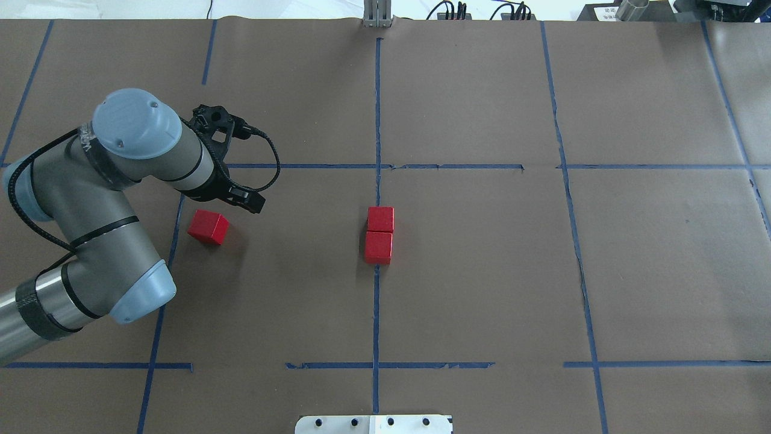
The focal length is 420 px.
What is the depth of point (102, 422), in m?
0.714
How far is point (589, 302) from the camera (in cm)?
79.6
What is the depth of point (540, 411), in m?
0.734
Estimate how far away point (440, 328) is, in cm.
78.4
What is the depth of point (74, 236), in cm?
46.6
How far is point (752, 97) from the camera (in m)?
0.972
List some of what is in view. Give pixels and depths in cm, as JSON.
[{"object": "aluminium frame post", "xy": [376, 13], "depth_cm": 99.2}, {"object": "metal cup", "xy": [629, 10], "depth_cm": 107.7}]
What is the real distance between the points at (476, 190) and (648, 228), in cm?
35.3
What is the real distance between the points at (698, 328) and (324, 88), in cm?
90.1
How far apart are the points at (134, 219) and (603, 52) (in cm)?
104.6
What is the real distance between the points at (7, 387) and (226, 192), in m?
0.540
